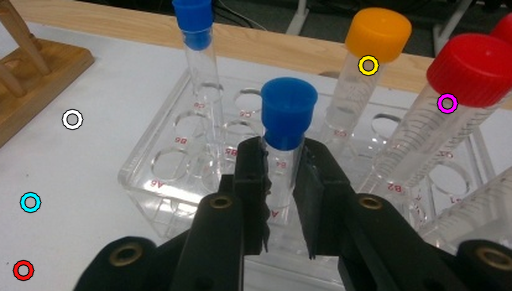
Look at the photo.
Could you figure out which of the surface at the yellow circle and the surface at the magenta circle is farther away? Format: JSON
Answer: {"result": "surface at the yellow circle"}
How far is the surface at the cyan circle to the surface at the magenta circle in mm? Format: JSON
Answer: {"result_mm": 242}
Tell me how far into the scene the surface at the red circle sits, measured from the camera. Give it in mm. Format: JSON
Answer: {"result_mm": 156}
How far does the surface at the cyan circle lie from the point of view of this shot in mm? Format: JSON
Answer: {"result_mm": 182}
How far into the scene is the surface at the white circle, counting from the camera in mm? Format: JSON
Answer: {"result_mm": 228}
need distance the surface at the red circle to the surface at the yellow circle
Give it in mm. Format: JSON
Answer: {"result_mm": 214}
